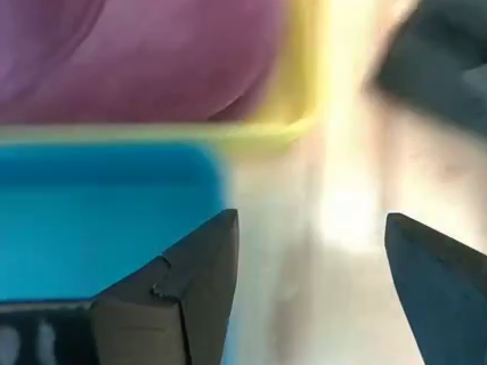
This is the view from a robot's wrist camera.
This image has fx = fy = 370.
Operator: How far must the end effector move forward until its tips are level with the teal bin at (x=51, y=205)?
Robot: 3 inches
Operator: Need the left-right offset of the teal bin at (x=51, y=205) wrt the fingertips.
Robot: Left by 6 inches
